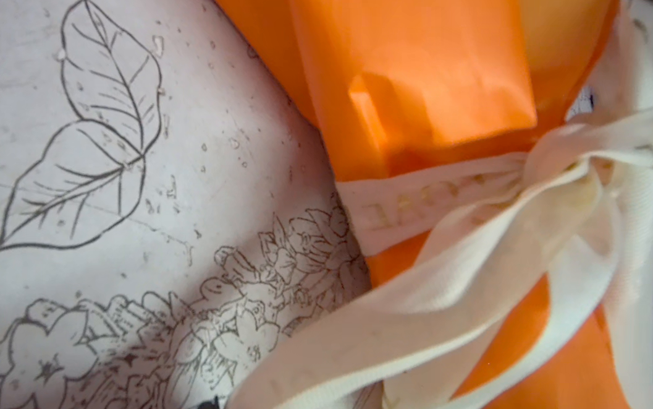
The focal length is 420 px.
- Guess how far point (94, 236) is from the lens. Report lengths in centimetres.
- 9 centimetres
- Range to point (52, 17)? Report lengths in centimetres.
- 9 centimetres
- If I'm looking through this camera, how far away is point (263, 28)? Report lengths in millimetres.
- 124 millimetres
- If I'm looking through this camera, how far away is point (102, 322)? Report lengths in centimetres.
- 9 centimetres
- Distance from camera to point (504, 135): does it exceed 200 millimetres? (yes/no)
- No
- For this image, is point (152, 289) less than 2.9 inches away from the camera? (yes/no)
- No
